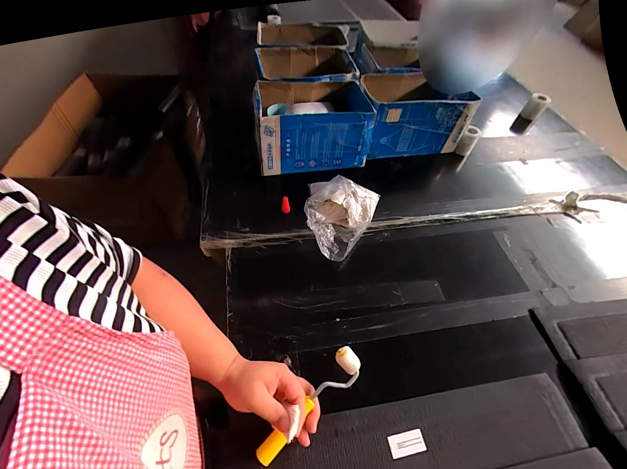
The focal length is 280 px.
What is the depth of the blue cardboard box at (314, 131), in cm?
70.9
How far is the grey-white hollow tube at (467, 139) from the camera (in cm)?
78.2
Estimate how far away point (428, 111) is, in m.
0.693
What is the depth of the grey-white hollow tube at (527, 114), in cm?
96.6
